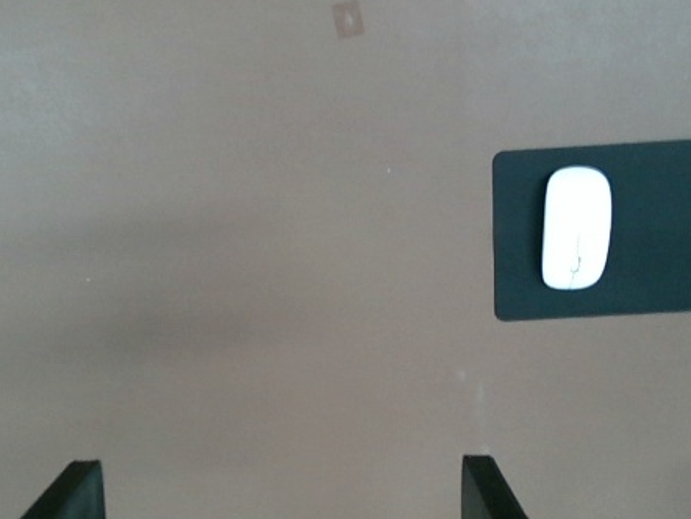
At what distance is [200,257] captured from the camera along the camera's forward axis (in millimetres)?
576

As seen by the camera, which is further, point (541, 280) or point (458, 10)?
point (541, 280)

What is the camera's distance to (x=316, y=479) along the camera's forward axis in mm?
636

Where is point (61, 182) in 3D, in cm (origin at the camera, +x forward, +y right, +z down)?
(55.8, -26.8, -7.3)

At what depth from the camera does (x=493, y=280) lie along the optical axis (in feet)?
1.90

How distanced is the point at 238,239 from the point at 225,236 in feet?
0.04

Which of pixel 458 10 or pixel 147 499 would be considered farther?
pixel 147 499

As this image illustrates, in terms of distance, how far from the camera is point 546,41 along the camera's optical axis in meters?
0.52

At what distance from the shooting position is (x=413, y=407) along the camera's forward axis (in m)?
0.61

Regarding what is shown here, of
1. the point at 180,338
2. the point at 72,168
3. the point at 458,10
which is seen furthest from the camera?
the point at 180,338

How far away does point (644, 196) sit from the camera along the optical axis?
557 mm

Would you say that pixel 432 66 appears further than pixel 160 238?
No

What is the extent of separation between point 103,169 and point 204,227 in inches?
4.22

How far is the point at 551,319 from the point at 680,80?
0.793 ft

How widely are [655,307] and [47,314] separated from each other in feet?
1.94

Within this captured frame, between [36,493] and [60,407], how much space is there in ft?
0.36

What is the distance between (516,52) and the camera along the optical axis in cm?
52.6

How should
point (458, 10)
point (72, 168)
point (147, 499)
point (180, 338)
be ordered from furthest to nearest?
point (147, 499), point (180, 338), point (72, 168), point (458, 10)

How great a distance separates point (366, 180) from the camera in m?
0.56

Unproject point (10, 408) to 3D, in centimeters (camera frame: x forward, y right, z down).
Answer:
(61.9, -34.9, 15.5)

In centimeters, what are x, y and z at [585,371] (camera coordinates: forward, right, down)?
(60.3, 23.4, 10.9)

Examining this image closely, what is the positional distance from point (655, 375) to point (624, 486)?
12.5 cm

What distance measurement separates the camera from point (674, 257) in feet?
1.88
